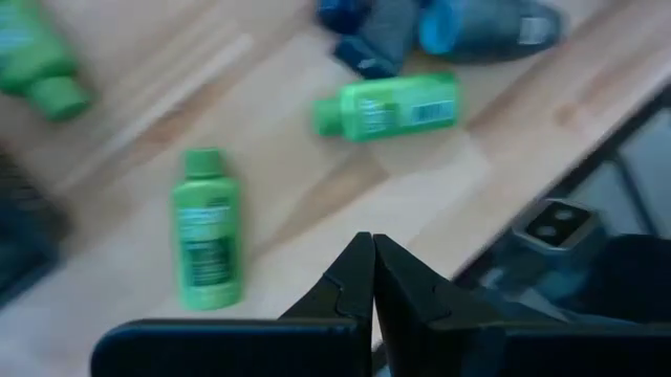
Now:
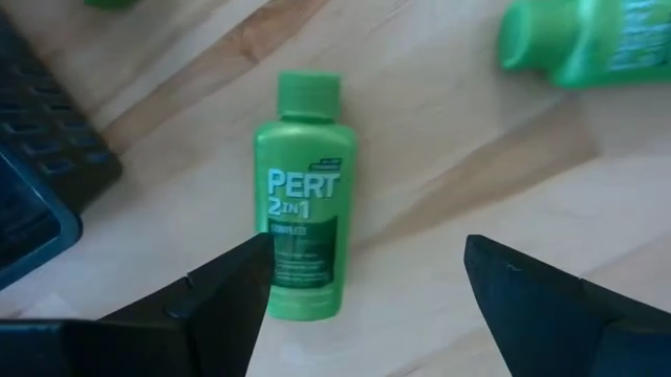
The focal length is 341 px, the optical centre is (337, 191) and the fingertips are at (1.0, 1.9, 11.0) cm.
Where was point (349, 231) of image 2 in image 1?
[243, 245]
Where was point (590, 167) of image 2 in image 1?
[386, 184]
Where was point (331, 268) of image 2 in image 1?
[231, 268]
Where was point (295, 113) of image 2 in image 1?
[194, 174]
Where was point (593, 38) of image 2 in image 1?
[351, 118]
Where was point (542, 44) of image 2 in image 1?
[329, 123]
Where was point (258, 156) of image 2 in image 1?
[174, 202]
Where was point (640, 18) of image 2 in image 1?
[370, 108]
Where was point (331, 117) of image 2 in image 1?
[218, 174]
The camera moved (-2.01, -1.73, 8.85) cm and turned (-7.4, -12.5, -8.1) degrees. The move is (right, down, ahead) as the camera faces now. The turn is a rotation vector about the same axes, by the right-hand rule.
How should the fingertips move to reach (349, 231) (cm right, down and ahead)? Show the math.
Same point in image 1: (243, 245)
Lens distortion: small
With the camera's turn undone = (243, 245) rotated by (7.4, 12.5, 8.1) degrees = (317, 191)
Disparity in y = 191 − 231 = -40 px
Pixels from centre = 191 − 191 = 0 px
Depth = (focal length × move down − pixels from centre × move ahead) ÷ disparity = (341 × (-1.73) − 0 × 8.85) ÷ (-40) = (-589.93 − 0) ÷ (-40) = -589.93 ÷ (-40) = 14.7 cm
Right of the camera = (x − centre x) × depth ÷ focal length = (349 − 337) × 14.7 ÷ 341 = 0.5 cm
Down from the camera = (y − centre y) × depth ÷ focal length = (231 − 191) × 14.7 ÷ 341 = 1.7 cm
From the fingertips = (right, down, depth) − fingertips = (0.5, 1.7, 14.7) − (1.0, 1.9, 11.0) = (-0.5, -0.2, 3.7) cm
Between the fingers? no
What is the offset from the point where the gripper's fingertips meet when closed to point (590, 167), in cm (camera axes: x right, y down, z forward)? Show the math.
Same point in image 1: (386, 184)
Lens distortion: small
With the camera's turn undone = (386, 184) rotated by (7.4, 12.5, 8.1) degrees = (470, 151)
Disparity in x = 470 − 590 = -120 px
Pixels from centre = 470 − 337 = 133 px
Depth = (focal length × move right − pixels from centre × move ahead) ÷ disparity = (341 × (-2.01) − 133 × 8.85) ÷ (-120) = (-685.41 − 1177.05) ÷ (-120) = -1862.46 ÷ (-120) = 15.5 cm
Right of the camera ≈ 11.7 cm
Down from the camera ≈ -1.1 cm
From the fingertips = (right, down, depth) − fingertips = (11.7, -1.1, 15.5) − (1.0, 1.9, 11.0) = (10.7, -3.0, 4.5) cm
Between the fingers? no
